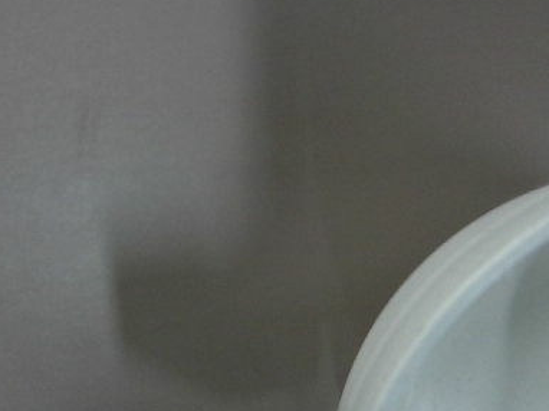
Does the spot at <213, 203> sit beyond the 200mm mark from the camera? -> no
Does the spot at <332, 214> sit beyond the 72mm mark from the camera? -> yes
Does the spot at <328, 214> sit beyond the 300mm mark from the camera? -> no
